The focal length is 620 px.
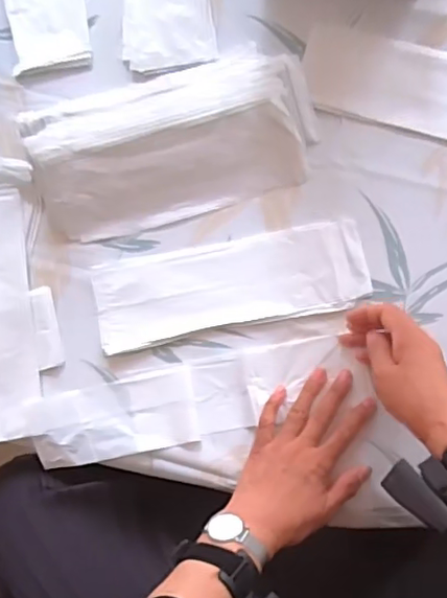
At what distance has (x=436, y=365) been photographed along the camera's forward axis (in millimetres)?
520

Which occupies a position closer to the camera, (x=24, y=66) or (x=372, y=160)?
(x=372, y=160)

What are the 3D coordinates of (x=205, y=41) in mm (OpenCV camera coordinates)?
(-17, -264, 709)

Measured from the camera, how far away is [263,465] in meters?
0.562

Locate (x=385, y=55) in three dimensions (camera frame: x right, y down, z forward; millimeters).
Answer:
(171, -246, 687)

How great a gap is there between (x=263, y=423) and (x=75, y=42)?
46.2 centimetres

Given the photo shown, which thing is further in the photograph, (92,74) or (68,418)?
(92,74)

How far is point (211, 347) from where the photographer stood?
0.638m

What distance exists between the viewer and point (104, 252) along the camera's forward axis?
66.6 cm

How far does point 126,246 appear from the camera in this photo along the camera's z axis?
0.665 metres

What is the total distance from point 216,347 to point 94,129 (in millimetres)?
252

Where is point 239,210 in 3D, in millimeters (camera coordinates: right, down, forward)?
(18, -86, 661)

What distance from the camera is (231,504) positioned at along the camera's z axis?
1.790ft

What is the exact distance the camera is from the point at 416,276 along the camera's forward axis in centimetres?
62.8

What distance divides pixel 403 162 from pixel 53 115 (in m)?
0.360

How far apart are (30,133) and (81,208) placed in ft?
0.281

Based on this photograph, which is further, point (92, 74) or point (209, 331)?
point (92, 74)

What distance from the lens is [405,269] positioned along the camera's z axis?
0.630m

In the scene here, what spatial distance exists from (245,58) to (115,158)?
17.4 centimetres

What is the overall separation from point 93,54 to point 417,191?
1.239 feet

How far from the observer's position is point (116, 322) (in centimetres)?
64.6
